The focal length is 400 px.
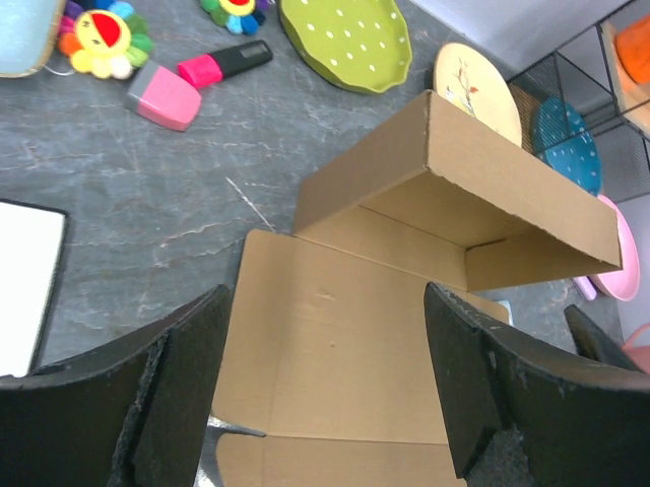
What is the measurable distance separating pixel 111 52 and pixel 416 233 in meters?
0.356

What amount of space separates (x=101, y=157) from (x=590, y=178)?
777mm

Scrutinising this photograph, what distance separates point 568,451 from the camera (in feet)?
0.201

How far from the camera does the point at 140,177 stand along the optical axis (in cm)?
32.7

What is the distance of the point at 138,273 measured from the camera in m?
0.309

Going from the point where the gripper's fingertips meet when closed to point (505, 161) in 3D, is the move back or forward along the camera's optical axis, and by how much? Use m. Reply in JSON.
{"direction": "forward", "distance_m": 0.146}

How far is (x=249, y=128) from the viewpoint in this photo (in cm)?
39.3

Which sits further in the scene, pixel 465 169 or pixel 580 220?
pixel 580 220

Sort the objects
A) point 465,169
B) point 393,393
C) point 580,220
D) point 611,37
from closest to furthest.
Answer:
point 465,169
point 580,220
point 393,393
point 611,37

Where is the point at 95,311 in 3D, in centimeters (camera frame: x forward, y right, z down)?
(28.8, -17.1, 4.9)

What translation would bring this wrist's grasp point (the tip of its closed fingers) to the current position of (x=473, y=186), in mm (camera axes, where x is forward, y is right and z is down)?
(123, 100, -59)

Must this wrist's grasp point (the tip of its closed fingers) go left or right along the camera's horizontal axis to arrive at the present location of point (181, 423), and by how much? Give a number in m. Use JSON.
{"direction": "left", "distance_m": 0.036}

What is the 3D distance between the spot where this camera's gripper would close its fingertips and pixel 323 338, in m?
0.243

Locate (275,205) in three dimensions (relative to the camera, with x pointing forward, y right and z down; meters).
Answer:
(0.390, -0.054, -0.038)

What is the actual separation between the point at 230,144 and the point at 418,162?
202 mm

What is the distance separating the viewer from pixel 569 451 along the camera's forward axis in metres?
0.061

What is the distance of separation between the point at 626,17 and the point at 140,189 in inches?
26.08

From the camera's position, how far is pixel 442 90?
562 mm

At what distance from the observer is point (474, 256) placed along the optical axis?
1.686 feet

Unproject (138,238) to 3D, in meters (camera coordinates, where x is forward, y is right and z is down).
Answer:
(0.315, -0.153, -0.005)

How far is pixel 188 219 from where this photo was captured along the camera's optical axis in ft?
1.115

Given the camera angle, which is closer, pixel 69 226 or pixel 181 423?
pixel 181 423

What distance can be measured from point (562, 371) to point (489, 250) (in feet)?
1.493

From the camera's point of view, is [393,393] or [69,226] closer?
[69,226]

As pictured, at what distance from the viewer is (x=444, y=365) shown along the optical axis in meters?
0.124

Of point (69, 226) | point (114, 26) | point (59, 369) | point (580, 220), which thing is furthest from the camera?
point (580, 220)

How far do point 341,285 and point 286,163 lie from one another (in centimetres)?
13.6
